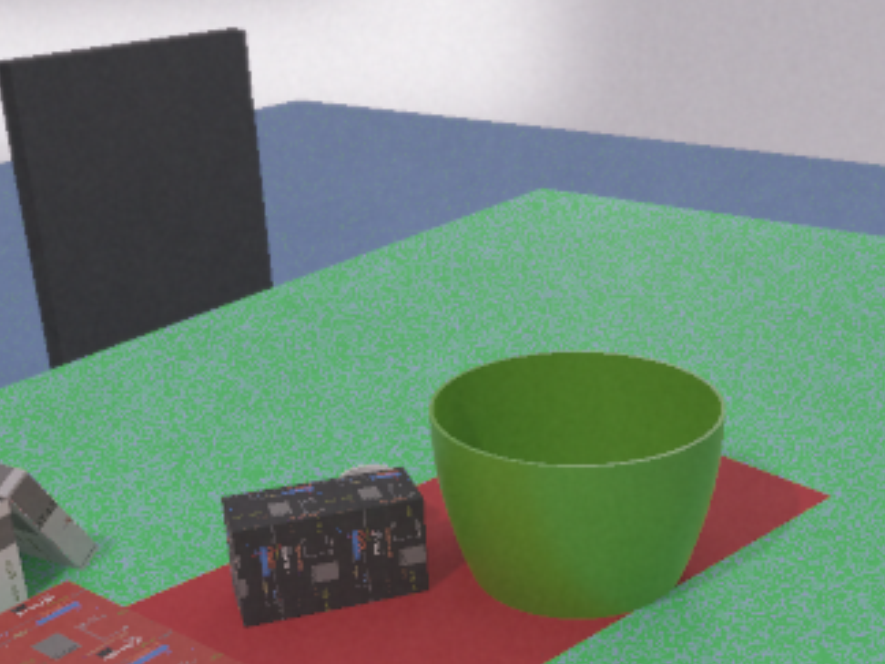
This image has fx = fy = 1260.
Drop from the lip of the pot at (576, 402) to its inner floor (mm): 103 mm
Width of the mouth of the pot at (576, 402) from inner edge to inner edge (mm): 169 mm
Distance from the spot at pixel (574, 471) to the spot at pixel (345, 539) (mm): 148 mm
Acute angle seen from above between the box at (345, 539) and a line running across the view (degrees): 16°
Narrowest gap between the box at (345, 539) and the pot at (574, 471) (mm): 12 mm
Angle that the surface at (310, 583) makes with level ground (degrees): 90°
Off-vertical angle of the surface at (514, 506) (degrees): 6°
